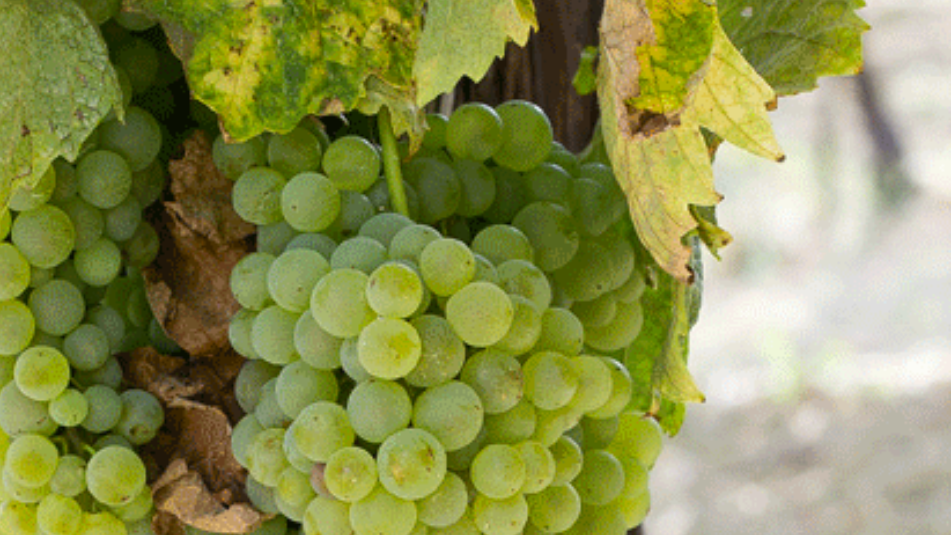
Not the pixel distance, the real one: how far is the bunch of green grape at x=352, y=494 from the dry brown leaf at x=197, y=253? I need it in centimetres. Answer: 7.5
Camera distance of the dry brown leaf at x=197, y=253? I need it in centimetres. Answer: 55.5
